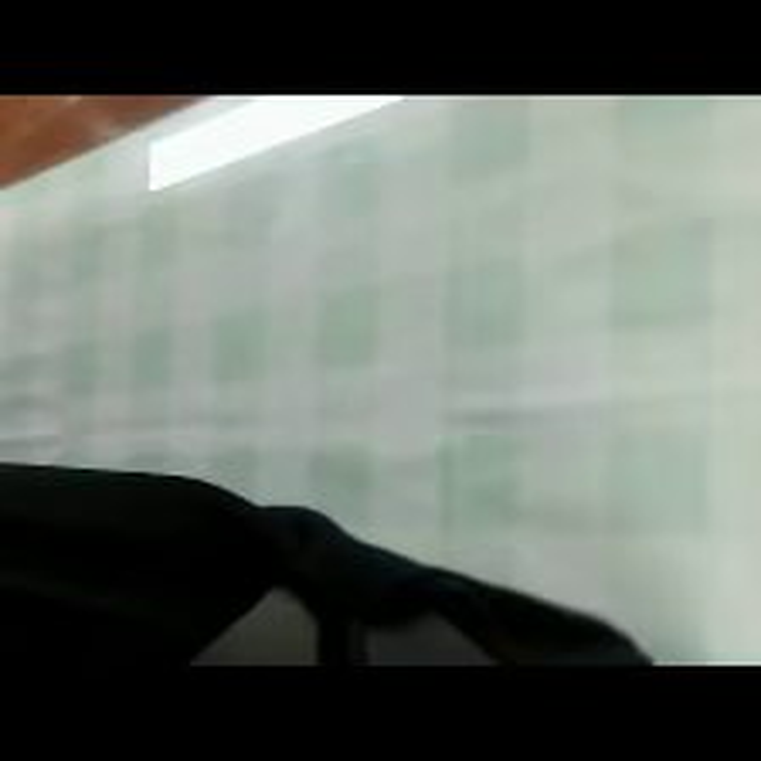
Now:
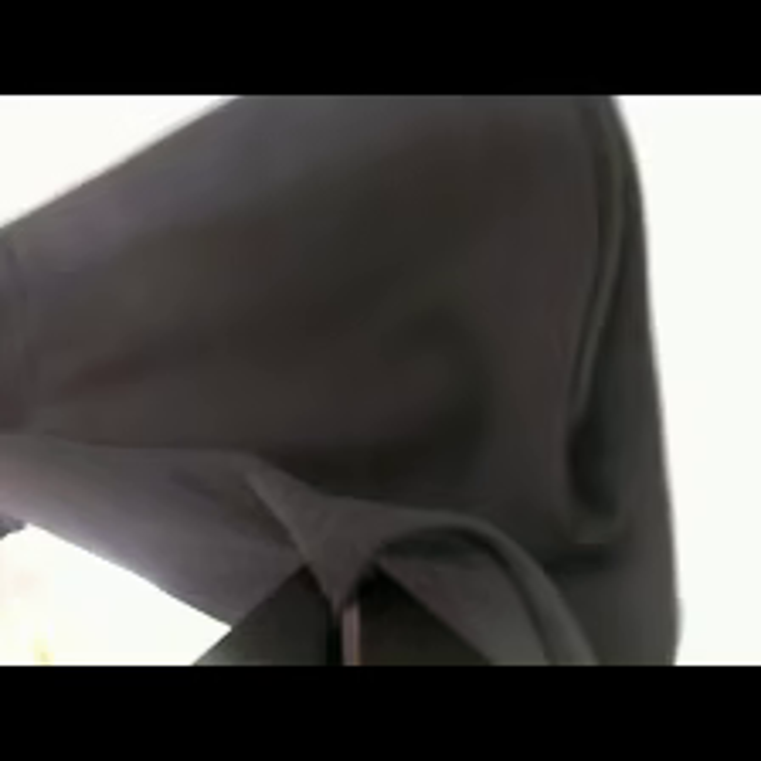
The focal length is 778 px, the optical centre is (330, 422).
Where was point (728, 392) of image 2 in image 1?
out of view
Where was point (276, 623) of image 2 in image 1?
on the gripper
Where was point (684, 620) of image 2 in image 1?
out of view
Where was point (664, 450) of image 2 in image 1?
out of view
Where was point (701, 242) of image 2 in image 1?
out of view
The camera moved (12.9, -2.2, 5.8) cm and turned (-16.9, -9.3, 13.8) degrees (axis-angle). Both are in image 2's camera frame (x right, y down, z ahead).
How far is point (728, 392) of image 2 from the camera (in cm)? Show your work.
Same point in image 1: out of view, so can't triangulate
Estimated depth ≈ 19.7 cm
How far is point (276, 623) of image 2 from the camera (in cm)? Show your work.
Same point in image 1: it moves with the camera, so can't triangulate
Estimated depth ≈ 14.6 cm
